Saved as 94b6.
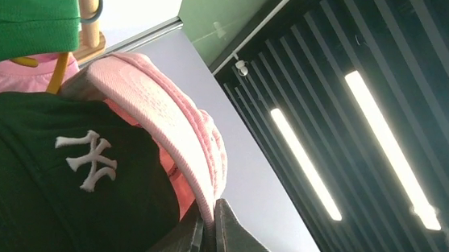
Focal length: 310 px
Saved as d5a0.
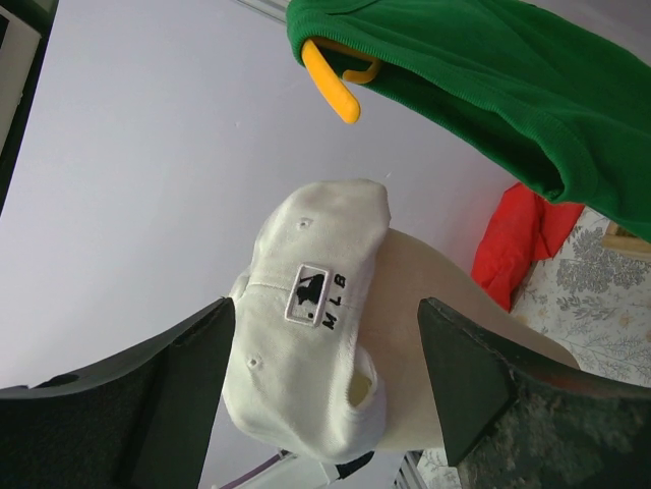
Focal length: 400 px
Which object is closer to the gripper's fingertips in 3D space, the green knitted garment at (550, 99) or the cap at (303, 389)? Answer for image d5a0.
the cap
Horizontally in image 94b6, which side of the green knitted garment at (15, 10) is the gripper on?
right
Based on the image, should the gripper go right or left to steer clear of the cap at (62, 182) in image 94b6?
right
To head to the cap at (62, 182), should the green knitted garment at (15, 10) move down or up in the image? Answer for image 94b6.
down
